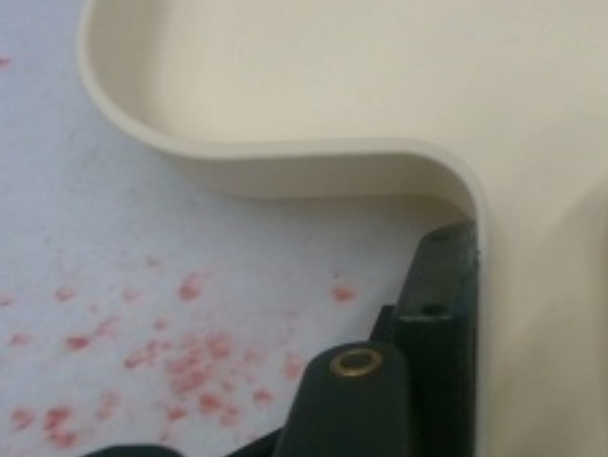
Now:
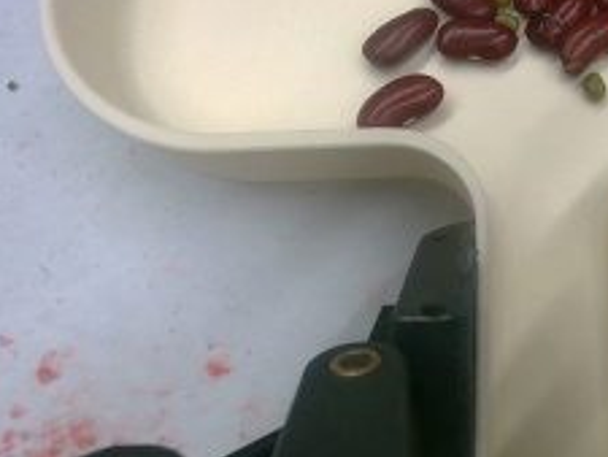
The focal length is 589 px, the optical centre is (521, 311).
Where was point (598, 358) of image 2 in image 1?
moved
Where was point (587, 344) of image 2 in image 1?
moved
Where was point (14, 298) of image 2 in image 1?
[160, 227]
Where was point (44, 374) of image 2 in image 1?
[183, 294]
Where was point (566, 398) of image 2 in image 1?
moved
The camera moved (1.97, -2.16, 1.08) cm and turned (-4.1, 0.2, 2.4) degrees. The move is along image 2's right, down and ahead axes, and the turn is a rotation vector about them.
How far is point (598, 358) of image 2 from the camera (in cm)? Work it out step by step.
Same point in image 1: it moved, so can't triangulate
Depth by eye: about 10.1 cm
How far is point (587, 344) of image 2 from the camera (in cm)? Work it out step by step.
Same point in image 1: it moved, so can't triangulate
Depth by eye: about 10.2 cm
